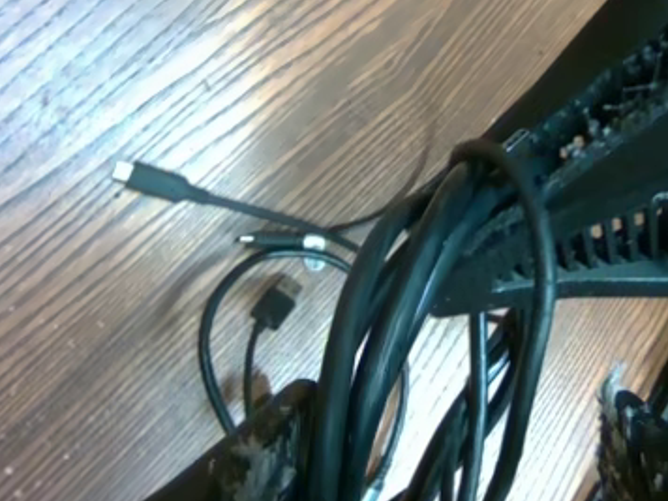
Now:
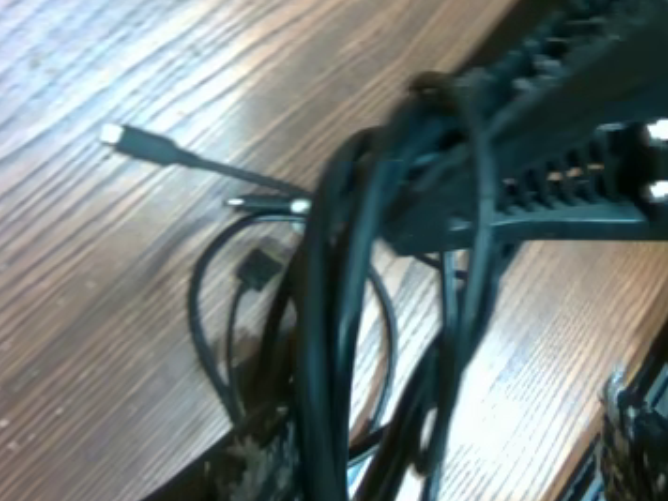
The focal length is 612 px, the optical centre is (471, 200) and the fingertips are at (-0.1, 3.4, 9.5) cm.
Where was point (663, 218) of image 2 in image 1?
out of view
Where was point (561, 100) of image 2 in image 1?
[616, 168]
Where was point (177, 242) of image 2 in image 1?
[188, 280]
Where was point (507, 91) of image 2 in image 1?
[557, 156]
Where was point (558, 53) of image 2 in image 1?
[609, 118]
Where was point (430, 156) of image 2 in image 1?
[476, 224]
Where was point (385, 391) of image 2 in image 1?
[397, 426]
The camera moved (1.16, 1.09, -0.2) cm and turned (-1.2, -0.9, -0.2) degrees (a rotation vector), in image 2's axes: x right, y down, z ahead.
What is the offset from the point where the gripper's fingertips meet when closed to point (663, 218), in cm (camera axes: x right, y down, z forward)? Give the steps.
Same point in image 1: out of view, so can't triangulate
Depth ≈ 13.9 cm
Right of the camera = (x - centre x) × depth / focal length = (663 - 471) × 13.9 / 612 = 4.4 cm
Down from the camera = (y - centre y) × depth / focal length = (218 - 200) × 13.9 / 612 = 0.4 cm
From the fingertips = (right, down, depth) - fingertips = (4.4, 0.4, 13.9) - (-0.1, 3.4, 9.5) = (4.5, -3.0, 4.4) cm
Would the fingertips close on that exact spot? no
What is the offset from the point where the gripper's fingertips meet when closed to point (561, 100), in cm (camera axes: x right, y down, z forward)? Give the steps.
Same point in image 1: (616, 168)
Lens distortion: small
Without the rotation = (616, 168) rotated by (1.2, 0.9, 0.2) degrees = (627, 156)
Disparity in x = 627 - 561 = 66 px
Pixels from centre = 627 - 471 = 156 px
Depth = (focal length × move right - pixels from centre × move ahead) / disparity = (612 × 1.16 - 156 × (-0.2)) / 66 = (709.92 - (-31.2)) / 66 = 741.12 / 66 = 11.2 cm
Right of the camera = (x - centre x) × depth / focal length = (561 - 471) × 11.2 / 612 = 1.6 cm
Down from the camera = (y - centre y) × depth / focal length = (100 - 200) × 11.2 / 612 = -1.8 cm
From the fingertips = (right, down, depth) - fingertips = (1.6, -1.8, 11.2) - (-0.1, 3.4, 9.5) = (1.7, -5.2, 1.7) cm
Would the fingertips close on that exact spot? no
